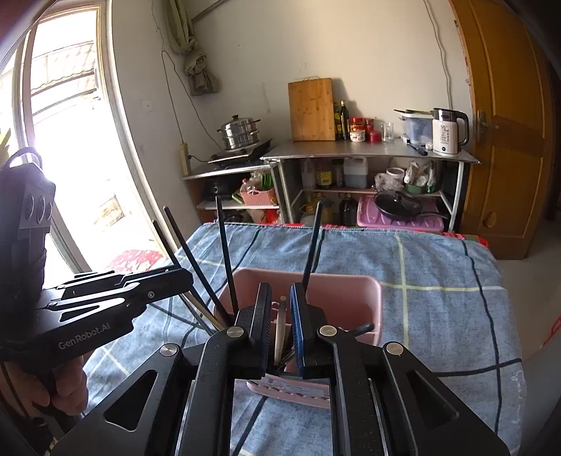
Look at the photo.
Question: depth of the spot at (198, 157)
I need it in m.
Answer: 1.50 m

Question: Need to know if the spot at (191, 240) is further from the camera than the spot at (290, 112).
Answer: no

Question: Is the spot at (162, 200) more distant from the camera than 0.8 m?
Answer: yes

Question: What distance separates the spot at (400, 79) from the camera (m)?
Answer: 0.94 m

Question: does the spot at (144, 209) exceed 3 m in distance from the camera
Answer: no

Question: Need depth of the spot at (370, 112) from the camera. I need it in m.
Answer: 1.16 m

